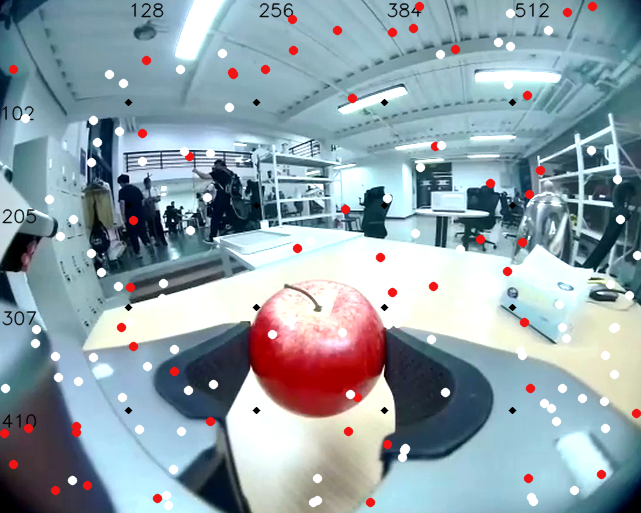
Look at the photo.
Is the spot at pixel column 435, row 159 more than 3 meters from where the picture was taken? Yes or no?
Yes.
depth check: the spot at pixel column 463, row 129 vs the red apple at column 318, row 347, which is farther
The spot at pixel column 463, row 129 sits farther back.
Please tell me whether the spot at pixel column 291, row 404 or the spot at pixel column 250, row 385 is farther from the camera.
the spot at pixel column 250, row 385
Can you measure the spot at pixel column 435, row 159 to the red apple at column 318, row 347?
Somewhere around 6.34 meters.
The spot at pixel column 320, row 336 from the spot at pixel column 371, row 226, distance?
I get 2.39 meters.
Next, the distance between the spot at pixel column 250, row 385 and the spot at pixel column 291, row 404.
It's about 0.15 meters.
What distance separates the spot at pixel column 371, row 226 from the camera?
Around 2.31 meters.
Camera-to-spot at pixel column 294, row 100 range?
2.48 meters or so.
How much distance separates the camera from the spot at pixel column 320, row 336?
It's 0.07 meters away.
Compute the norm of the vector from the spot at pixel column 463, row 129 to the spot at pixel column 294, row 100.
approx 4.35 meters
